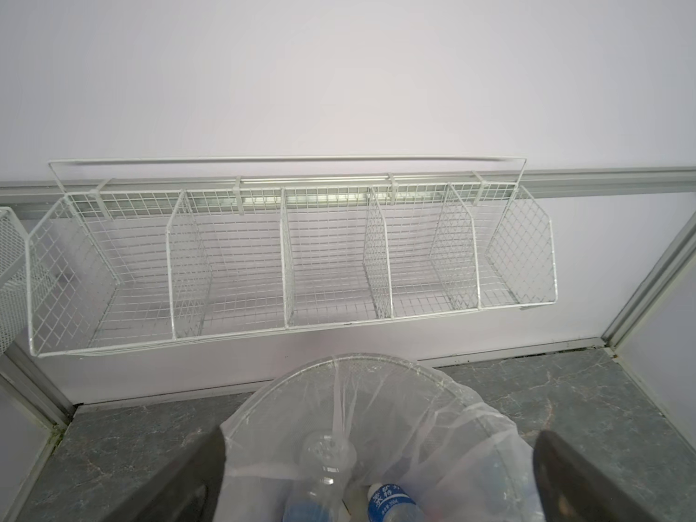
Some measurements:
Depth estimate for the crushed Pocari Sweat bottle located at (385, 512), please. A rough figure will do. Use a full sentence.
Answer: Looking through the camera, the crushed Pocari Sweat bottle located at (385, 512) is about 395 millimetres away.
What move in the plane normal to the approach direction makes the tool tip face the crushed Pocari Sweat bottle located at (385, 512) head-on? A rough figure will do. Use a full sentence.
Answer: The sideways and vertical offset from the gripper's axis to the crushed Pocari Sweat bottle located at (385, 512) is 21 millimetres to the right and 341 millimetres down.
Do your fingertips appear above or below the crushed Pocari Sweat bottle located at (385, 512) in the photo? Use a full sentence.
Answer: The fingertips appear above the crushed Pocari Sweat bottle located at (385, 512) in the photo.
